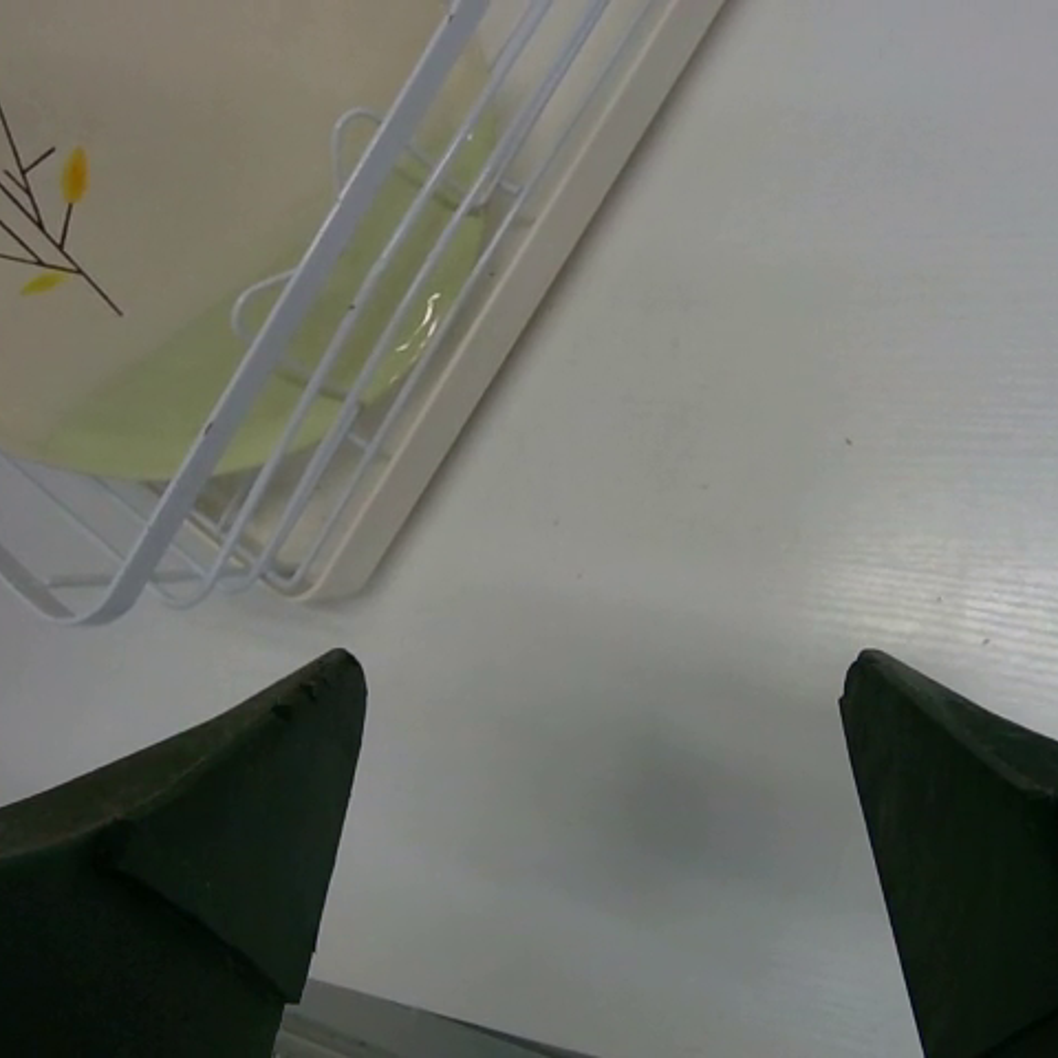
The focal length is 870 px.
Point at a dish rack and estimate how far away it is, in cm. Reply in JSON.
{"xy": [585, 71], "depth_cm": 33.3}
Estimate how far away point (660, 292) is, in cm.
34.6
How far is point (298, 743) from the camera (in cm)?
11.7
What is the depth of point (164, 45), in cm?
23.7
